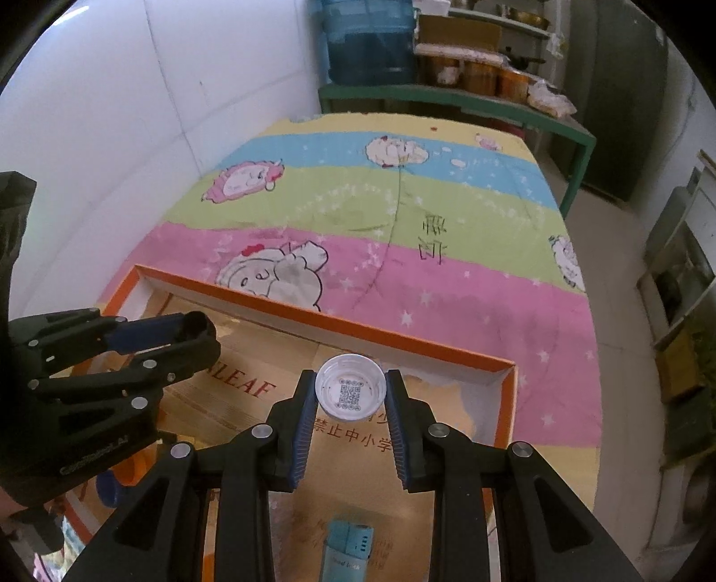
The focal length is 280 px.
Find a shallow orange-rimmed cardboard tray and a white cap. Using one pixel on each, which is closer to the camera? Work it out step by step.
Shallow orange-rimmed cardboard tray: at (269, 340), depth ≈ 17.5 cm
White cap: at (349, 383), depth ≈ 11.8 cm
Comparison: 11.8 < 17.5
Closer: white cap
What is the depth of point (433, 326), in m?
0.175
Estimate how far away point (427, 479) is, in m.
0.063
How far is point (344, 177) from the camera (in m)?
0.287
